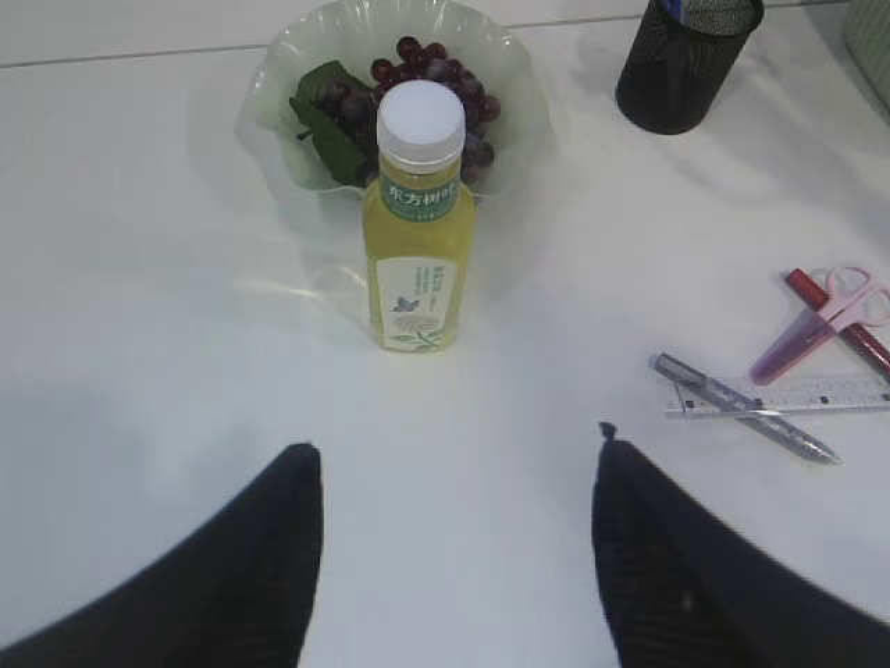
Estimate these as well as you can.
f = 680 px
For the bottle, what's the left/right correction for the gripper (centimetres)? 1.7 cm left
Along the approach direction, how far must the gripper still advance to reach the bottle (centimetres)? 23.5 cm
